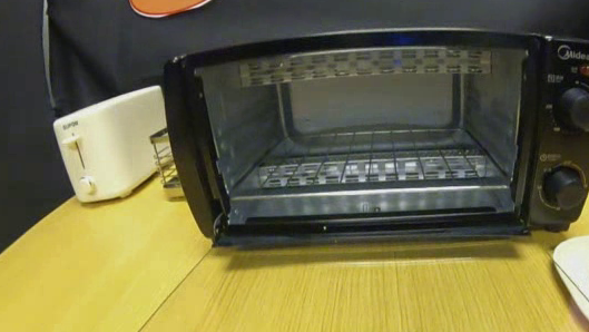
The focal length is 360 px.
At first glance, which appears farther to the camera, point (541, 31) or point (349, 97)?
point (541, 31)

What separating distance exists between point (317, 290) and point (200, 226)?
4.81 inches

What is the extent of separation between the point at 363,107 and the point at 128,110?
348mm

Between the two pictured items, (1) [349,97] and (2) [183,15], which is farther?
(2) [183,15]

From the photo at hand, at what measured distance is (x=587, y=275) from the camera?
0.591 feet

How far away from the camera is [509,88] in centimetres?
23.4

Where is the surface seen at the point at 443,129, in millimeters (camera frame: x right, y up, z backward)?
(179, 54, -407)

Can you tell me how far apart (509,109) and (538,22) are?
0.47 meters

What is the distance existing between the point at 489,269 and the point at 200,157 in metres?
0.24

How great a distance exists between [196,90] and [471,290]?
0.26 m

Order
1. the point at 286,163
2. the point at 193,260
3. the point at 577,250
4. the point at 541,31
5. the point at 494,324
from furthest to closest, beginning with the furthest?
the point at 541,31, the point at 286,163, the point at 193,260, the point at 577,250, the point at 494,324

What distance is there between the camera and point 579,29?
490mm

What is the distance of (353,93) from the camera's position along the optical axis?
426 mm

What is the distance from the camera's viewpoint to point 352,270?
0.26 m

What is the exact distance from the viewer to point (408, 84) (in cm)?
40.8

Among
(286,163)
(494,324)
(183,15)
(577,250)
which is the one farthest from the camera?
(183,15)

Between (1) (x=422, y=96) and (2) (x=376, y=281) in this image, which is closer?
(2) (x=376, y=281)

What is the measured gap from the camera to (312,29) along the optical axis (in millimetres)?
601

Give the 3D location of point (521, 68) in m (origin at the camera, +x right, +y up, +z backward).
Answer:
(0.150, 0.084, -0.203)

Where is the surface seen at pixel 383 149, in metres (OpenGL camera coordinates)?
(0.101, 0.022, -0.399)

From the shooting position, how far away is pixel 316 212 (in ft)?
0.96

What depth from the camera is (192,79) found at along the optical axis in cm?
25.4

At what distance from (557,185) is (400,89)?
0.806 feet
